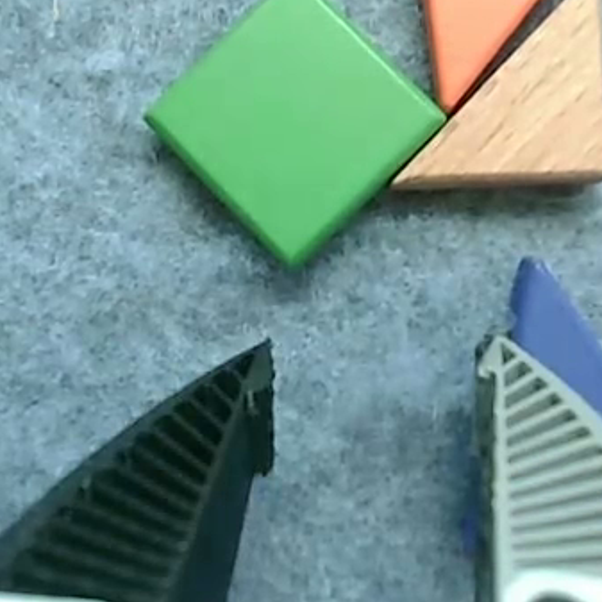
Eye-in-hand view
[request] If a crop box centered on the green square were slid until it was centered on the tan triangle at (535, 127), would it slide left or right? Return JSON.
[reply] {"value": "right"}
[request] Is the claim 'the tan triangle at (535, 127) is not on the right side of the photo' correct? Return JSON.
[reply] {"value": "no"}
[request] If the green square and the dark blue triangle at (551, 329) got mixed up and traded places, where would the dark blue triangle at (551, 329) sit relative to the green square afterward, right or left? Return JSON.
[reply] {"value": "left"}
